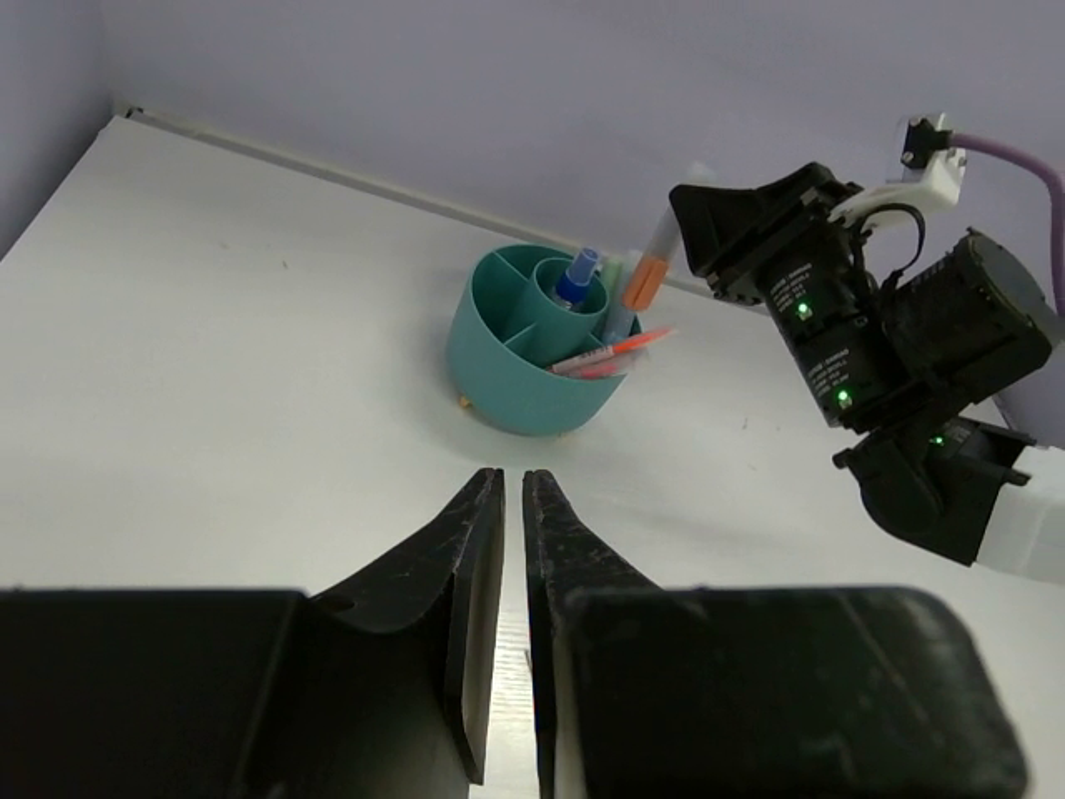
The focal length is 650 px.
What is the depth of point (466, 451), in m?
0.52
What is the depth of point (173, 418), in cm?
44.0
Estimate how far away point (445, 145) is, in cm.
66.4
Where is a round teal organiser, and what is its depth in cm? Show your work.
Location: (505, 303)
Edge pixels: (510, 247), (549, 434)
Size in pixels = √((549 - 510)² + (434 - 247)²) = 191 px
True size ≈ 15.9 cm
Distance from the camera = focal length × true size / size in pixels = 650 × 15.9 / 191 = 54.1 cm
